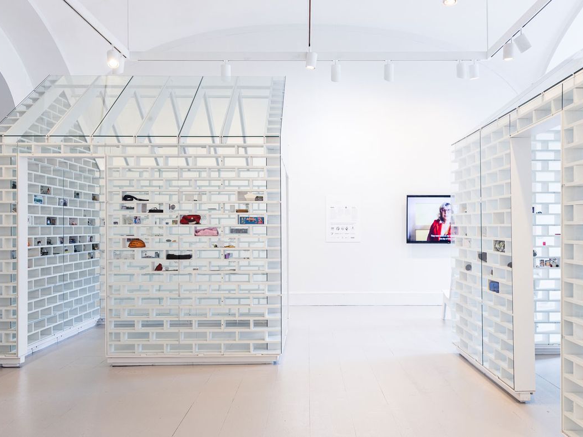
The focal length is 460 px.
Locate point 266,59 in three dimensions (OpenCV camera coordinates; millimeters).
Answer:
(-345, -2229, 6502)

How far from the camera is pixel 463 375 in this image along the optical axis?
14.4ft

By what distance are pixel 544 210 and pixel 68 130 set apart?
5.06 metres

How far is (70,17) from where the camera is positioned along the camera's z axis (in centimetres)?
662

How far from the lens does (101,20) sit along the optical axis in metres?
7.25

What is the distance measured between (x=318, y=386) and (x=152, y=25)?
6.36 m

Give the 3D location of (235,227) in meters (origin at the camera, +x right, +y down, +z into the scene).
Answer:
(-0.58, 0.09, 4.80)

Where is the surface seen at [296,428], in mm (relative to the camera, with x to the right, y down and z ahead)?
(38, 1496, 3301)

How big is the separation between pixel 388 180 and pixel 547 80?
15.9ft

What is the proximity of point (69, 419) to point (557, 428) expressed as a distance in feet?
11.7

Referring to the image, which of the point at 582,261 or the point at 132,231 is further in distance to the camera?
the point at 132,231

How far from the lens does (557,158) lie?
4.61 meters

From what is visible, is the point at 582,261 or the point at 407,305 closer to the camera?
the point at 582,261

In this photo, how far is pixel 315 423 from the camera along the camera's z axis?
3.38m

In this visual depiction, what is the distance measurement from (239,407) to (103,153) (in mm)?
2862

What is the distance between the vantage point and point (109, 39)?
19.0 feet

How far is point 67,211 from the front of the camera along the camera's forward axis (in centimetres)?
597

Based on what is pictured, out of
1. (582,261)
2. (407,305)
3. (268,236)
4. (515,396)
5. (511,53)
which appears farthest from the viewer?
(407,305)

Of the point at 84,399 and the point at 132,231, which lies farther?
the point at 132,231

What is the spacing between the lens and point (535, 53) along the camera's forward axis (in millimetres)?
7472

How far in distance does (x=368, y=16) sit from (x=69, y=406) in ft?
23.1

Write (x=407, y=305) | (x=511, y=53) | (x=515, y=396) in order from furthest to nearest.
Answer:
(x=407, y=305) → (x=511, y=53) → (x=515, y=396)

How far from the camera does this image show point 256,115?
4.95 metres
